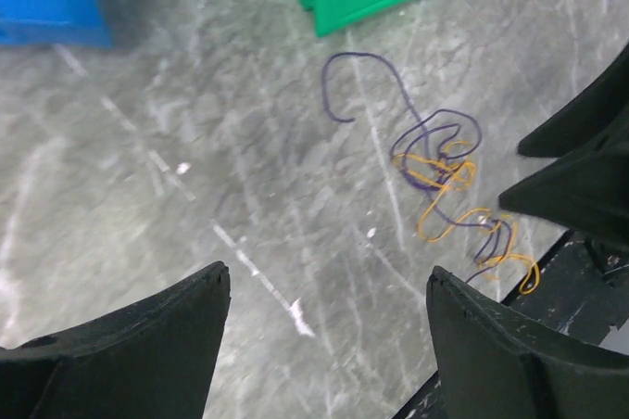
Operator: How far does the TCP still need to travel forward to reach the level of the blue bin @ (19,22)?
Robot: The axial distance from the jaws to the blue bin @ (19,22) is 10.7 cm.
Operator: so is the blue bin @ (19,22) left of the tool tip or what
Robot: Yep
